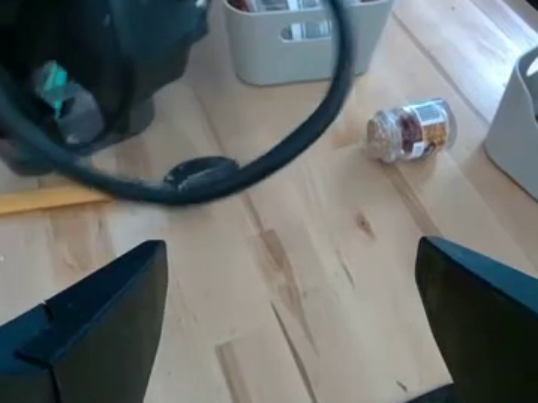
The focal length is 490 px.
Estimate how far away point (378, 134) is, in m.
0.362
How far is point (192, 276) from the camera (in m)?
0.329
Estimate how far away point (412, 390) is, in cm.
28.7
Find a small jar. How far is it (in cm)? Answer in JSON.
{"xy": [409, 131], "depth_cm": 35.3}
